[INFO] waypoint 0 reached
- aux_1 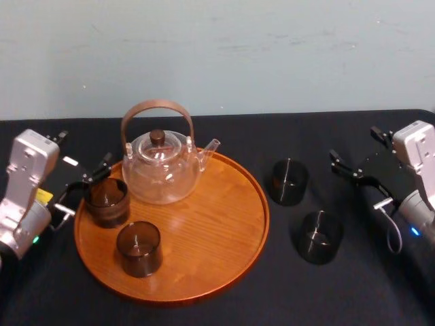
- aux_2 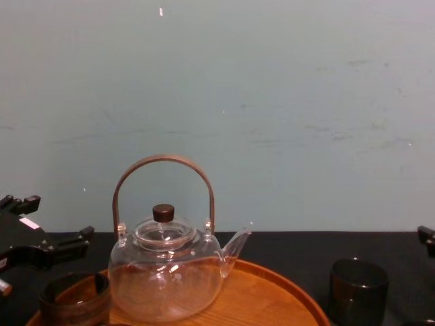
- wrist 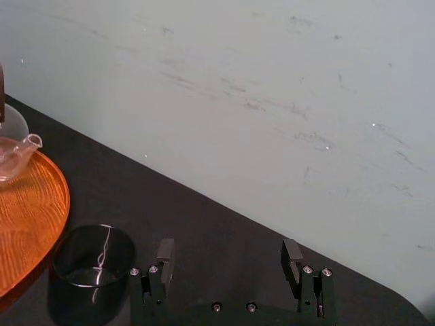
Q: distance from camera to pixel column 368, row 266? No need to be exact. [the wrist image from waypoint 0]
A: 40 centimetres.
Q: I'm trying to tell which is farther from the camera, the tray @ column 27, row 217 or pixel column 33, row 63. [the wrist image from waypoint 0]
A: Pixel column 33, row 63.
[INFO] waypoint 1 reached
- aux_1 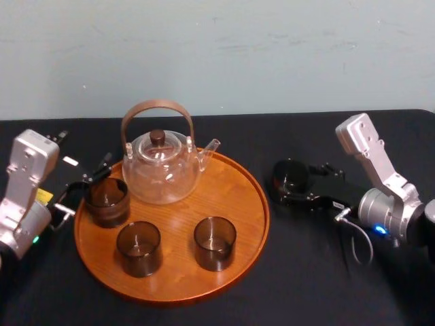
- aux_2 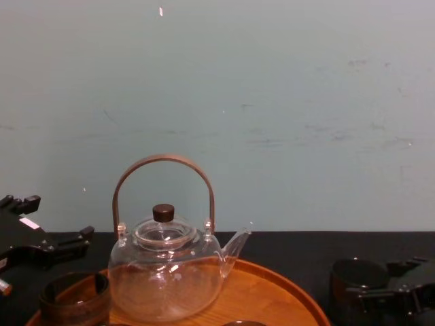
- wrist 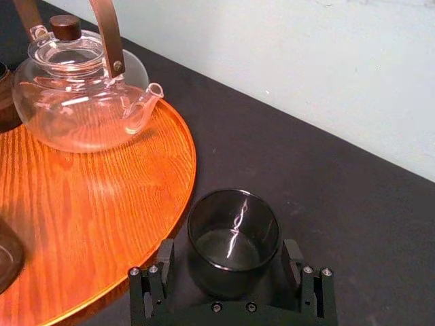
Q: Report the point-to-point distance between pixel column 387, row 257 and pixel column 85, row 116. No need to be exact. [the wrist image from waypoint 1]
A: 32 centimetres.
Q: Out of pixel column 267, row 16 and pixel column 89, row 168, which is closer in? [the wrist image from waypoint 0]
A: Pixel column 267, row 16.
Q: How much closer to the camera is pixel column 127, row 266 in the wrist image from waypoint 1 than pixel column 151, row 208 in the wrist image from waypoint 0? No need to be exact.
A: 16 centimetres.
